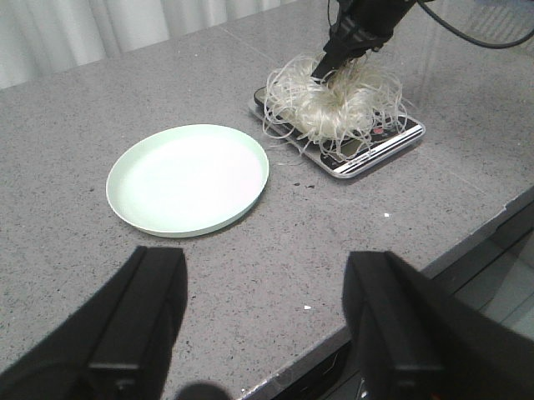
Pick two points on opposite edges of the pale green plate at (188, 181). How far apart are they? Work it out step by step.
Actual size ≈ 17.9 cm
Opposite edges: (106, 194), (268, 167)
Size in pixels = sqrt((268 - 106)^2 + (194 - 167)^2) = 164 px
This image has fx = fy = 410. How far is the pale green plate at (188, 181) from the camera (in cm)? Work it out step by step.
Depth = focal length * actual size / size in pixels = 410 * 17.9 / 164 = 44.7 cm
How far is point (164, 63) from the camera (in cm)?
72.1
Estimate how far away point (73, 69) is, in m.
0.720
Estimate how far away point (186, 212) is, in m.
0.441
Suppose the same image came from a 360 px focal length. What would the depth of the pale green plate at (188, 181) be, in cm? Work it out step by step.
Depth = focal length * actual size / size in pixels = 360 * 17.9 / 164 = 39.3 cm
